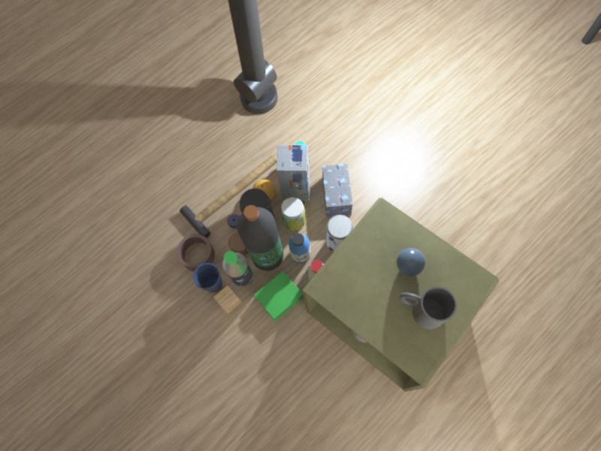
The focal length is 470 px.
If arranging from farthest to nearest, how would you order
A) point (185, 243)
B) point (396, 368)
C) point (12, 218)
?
point (12, 218) > point (185, 243) > point (396, 368)

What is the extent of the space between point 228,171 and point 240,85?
25.1 cm

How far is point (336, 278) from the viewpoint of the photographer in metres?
1.009

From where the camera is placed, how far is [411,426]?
112.5 cm

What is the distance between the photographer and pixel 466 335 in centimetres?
119.4

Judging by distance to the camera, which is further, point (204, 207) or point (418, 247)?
point (204, 207)

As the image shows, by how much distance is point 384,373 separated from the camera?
3.817 ft

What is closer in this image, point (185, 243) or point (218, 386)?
point (218, 386)

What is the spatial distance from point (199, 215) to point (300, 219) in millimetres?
289

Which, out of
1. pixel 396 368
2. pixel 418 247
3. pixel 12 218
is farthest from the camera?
pixel 12 218

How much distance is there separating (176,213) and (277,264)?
0.337 metres

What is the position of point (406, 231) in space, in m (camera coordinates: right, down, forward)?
(0.232, 0.012, 1.039)

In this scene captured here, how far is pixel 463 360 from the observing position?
1173mm

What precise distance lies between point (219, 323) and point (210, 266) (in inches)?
6.00

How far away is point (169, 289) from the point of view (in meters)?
1.275

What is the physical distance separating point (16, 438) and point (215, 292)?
0.593m

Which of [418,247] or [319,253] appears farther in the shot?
[319,253]

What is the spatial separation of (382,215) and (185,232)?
0.578 m

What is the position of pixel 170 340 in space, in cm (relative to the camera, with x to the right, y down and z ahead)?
(-33.8, 29.7, 122.7)

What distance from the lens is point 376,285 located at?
0.999 meters

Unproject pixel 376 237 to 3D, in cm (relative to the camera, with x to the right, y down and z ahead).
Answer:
(16.5, 2.6, 103.7)

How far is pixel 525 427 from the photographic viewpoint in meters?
1.113

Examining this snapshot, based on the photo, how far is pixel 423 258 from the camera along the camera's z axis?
0.966m
